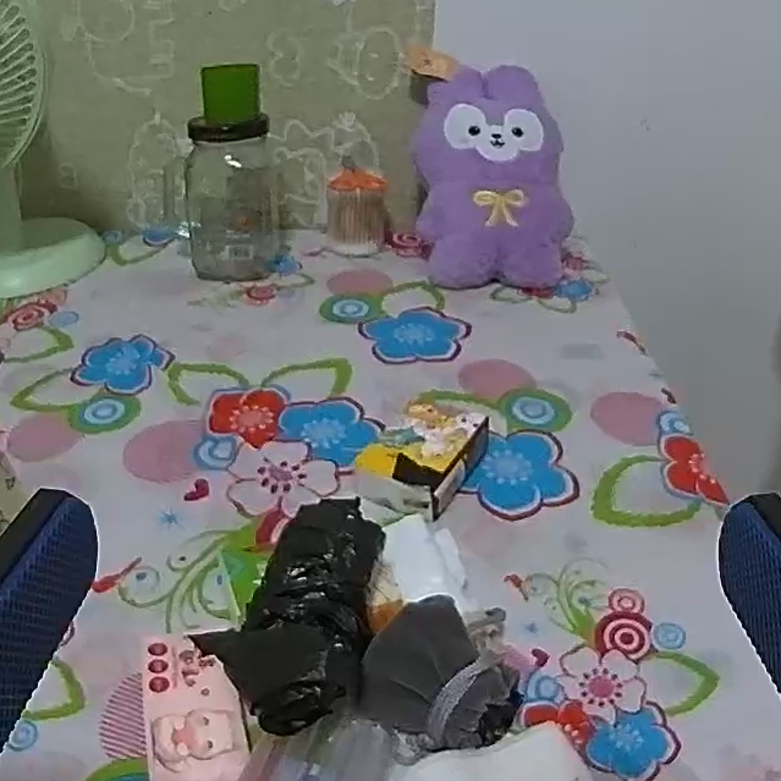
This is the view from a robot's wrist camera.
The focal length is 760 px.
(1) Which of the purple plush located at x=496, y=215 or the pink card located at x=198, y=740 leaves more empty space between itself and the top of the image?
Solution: The pink card.
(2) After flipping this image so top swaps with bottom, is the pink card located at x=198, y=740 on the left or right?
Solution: Left.
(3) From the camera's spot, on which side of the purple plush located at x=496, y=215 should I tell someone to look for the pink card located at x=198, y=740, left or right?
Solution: Left.
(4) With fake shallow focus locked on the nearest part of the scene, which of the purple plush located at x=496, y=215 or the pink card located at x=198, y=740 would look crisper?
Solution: The pink card.
